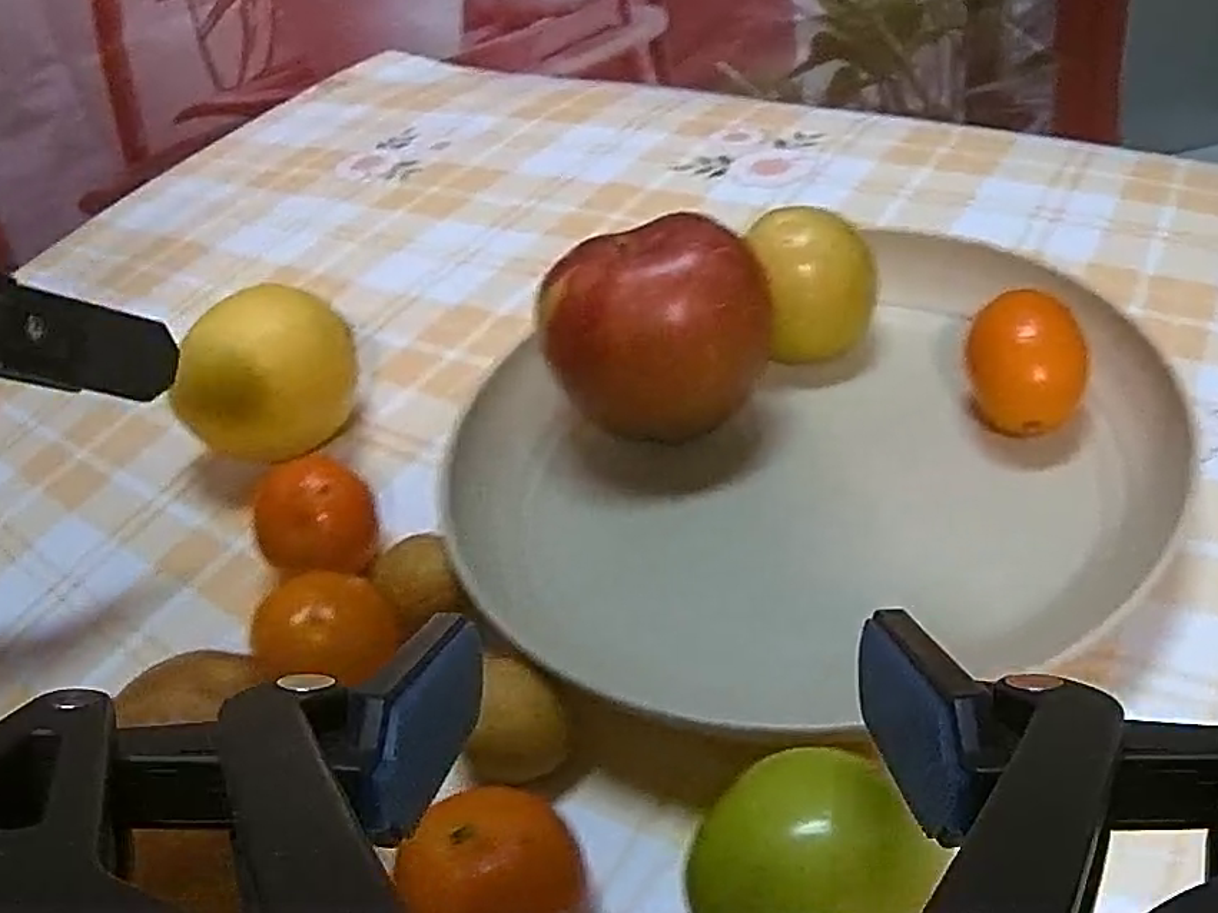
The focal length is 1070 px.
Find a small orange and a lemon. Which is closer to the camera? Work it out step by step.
Small orange: at (1026, 364), depth ~ 27.3 cm
Lemon: at (264, 368), depth ~ 30.4 cm
Compare the depths: 27.3 < 30.4
Closer to the camera: small orange
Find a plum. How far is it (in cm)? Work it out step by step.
Location: (813, 282)
Edge pixels: (800, 207), (834, 362)
Apparent size = sqrt((834 - 800)**2 + (362 - 207)**2) = 159 px
True size ~ 4.7 cm
Depth = focal length * true size / apparent size = 1070 * 4.7 / 159 = 31.6 cm
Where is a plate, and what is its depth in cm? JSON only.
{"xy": [1077, 570], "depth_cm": 24.4}
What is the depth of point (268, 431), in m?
0.308
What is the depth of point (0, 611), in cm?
29.2
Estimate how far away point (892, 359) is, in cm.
32.1
